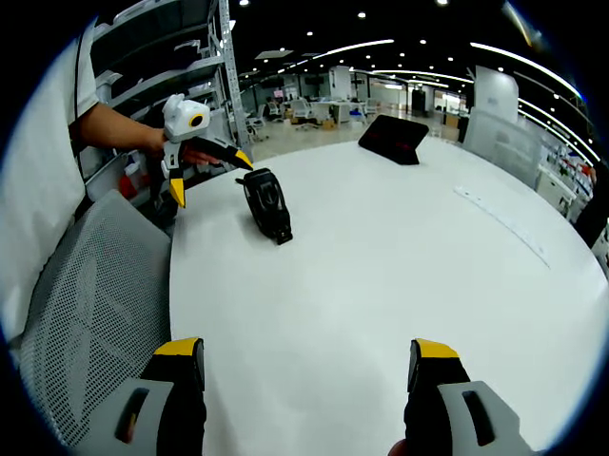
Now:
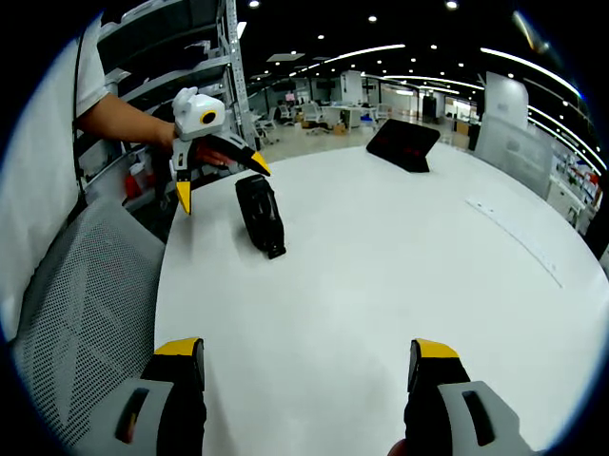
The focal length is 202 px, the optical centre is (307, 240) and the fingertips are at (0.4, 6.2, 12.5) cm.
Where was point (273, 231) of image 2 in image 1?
[280, 220]
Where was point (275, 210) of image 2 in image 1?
[282, 200]
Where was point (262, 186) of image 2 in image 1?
[270, 178]
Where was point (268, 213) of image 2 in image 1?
[276, 202]
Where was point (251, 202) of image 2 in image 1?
[261, 192]
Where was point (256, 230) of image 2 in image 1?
[264, 219]
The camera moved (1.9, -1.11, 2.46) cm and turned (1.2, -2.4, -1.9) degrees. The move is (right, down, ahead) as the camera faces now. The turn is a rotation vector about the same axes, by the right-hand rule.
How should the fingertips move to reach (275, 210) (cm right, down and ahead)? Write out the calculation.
In image 1: (282, 200)
Lens distortion: small
Corrected for the turn = (282, 200) rotated by (-1.2, 2.4, 1.9) degrees = (292, 204)
Shift in x = 292 − 275 = 17 px
Pixels from centre = 292 − 307 = -15 px
Depth = (focal length × move right − pixels from centre × move ahead) / shift = (202 × 1.9 − (-15) × 2.46) / 17 = (383.8 − (-36.9)) / 17 = 420.7 / 17 = 24.7 cm
Right of the camera = (x − centre x) × depth / focal length = (275 − 307) × 24.7 / 202 = -3.9 cm
Down from the camera = (y − centre y) × depth / focal length = (210 − 240) × 24.7 / 202 = -3.7 cm
From the fingertips = (right, down, depth) − fingertips = (-3.9, -3.7, 24.7) − (0.4, 6.2, 12.5) = (-4.3, -9.9, 12.2) cm
Between the fingers? no
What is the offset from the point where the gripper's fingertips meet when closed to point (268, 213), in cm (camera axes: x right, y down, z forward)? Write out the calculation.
In image 1: (276, 202)
Lens distortion: small
Corrected for the turn = (276, 202) rotated by (-1.2, 2.4, 1.9) degrees = (286, 206)
Shift in x = 286 − 268 = 18 px
Pixels from centre = 286 − 307 = -21 px
Depth = (focal length × move right − pixels from centre × move ahead) / shift = (202 × 1.9 − (-21) × 2.46) / 18 = (383.8 − (-51.66)) / 18 = 435.46 / 18 = 24.2 cm
Right of the camera ≈ -4.8 cm
Down from the camera ≈ -3.4 cm
From the fingertips = (right, down, depth) − fingertips = (-4.8, -3.4, 24.2) − (0.4, 6.2, 12.5) = (-5.2, -9.6, 11.7) cm
Between the fingers? no
